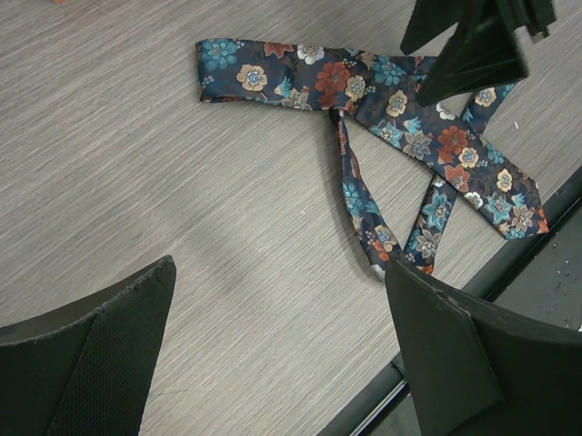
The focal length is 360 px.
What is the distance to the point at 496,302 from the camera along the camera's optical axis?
0.397m

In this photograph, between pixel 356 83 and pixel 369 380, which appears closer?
pixel 356 83

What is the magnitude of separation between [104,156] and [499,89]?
41.1 cm

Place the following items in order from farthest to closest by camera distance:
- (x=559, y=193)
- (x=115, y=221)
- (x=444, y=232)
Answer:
(x=559, y=193) → (x=444, y=232) → (x=115, y=221)

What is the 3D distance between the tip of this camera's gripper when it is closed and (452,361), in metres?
0.076

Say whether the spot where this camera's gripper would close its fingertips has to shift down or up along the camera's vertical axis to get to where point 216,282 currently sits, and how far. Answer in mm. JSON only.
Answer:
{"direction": "down", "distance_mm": 37}

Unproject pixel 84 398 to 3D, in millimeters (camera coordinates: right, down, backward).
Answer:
(-47, 40, -79)

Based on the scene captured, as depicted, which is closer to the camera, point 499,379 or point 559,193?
point 499,379

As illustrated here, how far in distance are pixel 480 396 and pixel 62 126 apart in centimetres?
33.1

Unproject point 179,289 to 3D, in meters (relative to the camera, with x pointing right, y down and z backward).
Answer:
(-0.097, 0.060, -0.306)

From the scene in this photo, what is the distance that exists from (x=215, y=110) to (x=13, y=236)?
0.191 metres

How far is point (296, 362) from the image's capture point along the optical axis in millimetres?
331

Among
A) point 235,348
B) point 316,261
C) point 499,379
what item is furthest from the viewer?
point 316,261

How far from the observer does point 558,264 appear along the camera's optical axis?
1.392 ft

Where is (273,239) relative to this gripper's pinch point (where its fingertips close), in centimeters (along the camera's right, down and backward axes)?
(-1.4, 0.0, -18.2)

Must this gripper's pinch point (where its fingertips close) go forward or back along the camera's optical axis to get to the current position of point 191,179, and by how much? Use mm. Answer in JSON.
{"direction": "forward", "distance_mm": 165}

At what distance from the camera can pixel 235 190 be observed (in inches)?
12.75

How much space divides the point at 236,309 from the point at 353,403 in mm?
150

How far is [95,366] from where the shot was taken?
84mm

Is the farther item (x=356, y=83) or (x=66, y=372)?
(x=356, y=83)

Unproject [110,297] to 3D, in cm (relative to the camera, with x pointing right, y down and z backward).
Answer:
(-5.0, 2.1, -9.7)

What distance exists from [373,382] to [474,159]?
0.257 meters

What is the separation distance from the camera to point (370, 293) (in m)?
0.355

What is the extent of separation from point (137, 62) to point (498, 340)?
0.334 meters

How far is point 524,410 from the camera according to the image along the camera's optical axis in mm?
67

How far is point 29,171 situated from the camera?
280 millimetres

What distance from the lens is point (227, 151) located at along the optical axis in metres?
0.324
